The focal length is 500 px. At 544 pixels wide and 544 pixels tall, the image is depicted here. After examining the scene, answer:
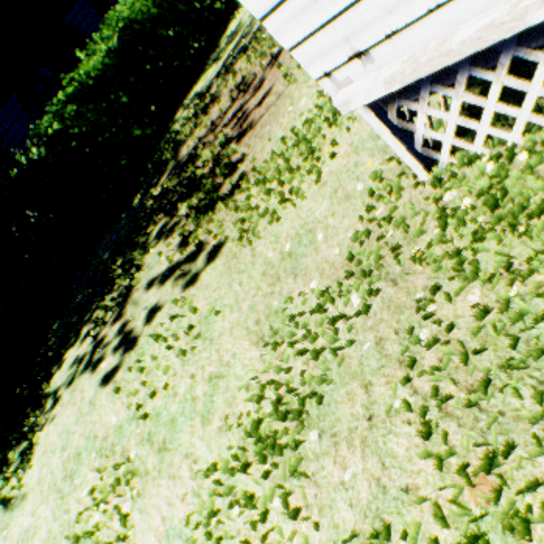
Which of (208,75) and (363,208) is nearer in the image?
(363,208)

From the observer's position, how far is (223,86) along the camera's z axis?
457 inches

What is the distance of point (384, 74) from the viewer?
3162mm

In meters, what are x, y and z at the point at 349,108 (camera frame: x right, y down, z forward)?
(0.55, -1.08, 3.52)

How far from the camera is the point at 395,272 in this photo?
3.61m

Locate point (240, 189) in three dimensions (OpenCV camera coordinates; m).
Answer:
(-0.36, -1.09, 7.31)

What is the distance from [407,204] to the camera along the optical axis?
13.0 ft

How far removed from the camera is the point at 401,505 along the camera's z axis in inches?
90.8

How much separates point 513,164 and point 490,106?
15.7 inches

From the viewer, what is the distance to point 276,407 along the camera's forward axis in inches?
142

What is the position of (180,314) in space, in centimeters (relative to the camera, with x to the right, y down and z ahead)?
(-112, 58, 667)

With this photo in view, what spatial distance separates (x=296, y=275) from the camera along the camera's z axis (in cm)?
484

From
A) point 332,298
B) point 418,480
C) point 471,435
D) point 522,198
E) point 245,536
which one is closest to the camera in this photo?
point 471,435

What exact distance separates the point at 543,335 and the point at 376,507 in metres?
1.23

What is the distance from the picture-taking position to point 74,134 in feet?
47.8

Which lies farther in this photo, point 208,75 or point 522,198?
point 208,75

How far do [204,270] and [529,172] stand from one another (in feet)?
15.1

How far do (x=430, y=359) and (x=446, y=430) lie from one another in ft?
1.72

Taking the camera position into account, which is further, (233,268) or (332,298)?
(233,268)

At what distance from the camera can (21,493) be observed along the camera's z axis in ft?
24.6

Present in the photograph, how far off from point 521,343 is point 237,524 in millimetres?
2324

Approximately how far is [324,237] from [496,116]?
1836 mm

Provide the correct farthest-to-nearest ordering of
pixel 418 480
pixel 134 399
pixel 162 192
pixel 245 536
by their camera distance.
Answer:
pixel 162 192
pixel 134 399
pixel 245 536
pixel 418 480
